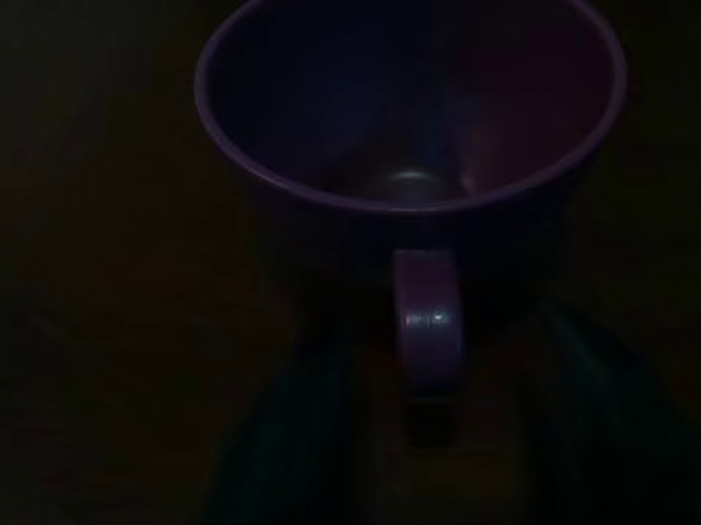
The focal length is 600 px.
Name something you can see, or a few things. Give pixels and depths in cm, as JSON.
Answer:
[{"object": "cup handle", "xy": [426, 313], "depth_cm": 9.8}]

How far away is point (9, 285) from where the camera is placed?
213mm

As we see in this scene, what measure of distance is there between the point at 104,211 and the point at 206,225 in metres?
0.076

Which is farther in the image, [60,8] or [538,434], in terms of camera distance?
[60,8]

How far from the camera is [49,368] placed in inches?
7.51

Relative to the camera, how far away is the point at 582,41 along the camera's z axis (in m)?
0.137

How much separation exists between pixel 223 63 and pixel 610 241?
0.451ft

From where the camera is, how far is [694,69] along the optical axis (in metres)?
0.247

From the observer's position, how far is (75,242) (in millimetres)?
222

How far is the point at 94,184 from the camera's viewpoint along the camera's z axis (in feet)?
0.791

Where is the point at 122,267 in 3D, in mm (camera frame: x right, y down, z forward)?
(-79, 2, 212)

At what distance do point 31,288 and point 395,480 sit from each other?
0.142 metres

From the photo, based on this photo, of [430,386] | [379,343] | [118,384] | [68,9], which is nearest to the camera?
[430,386]

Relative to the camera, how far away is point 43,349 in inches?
7.68

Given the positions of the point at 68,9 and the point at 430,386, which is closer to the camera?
the point at 430,386

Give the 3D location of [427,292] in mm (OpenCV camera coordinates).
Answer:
(13, 5, 101)

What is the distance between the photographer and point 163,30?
1.001 ft

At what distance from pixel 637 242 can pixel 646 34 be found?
127 mm
